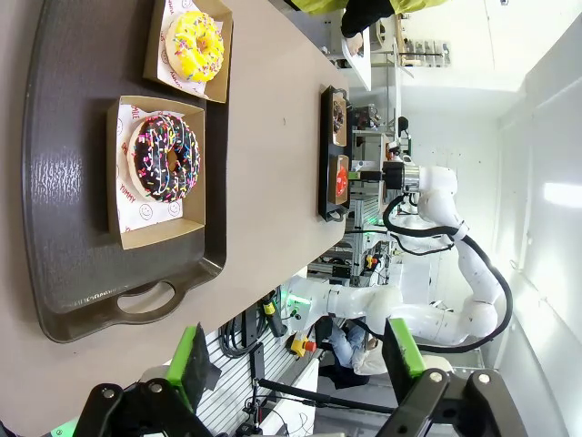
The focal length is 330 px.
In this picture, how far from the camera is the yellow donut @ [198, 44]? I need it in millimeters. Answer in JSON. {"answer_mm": 348}
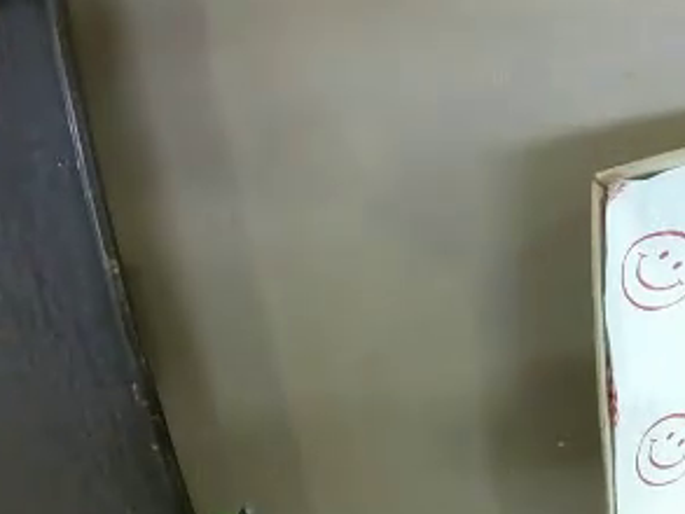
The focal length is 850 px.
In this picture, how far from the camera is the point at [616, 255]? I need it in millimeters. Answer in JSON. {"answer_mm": 171}
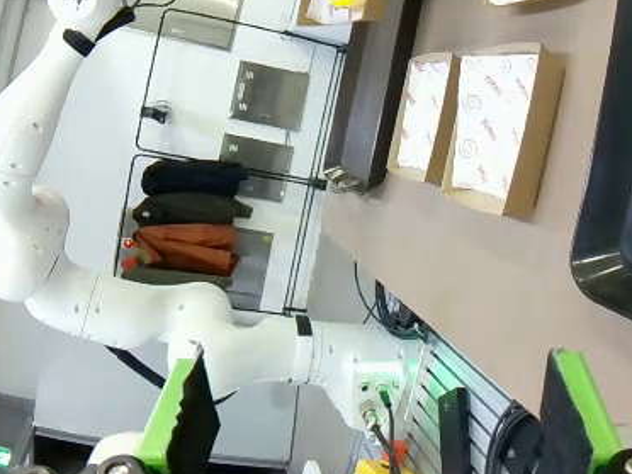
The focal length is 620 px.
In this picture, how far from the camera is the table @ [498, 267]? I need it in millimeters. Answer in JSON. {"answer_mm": 529}
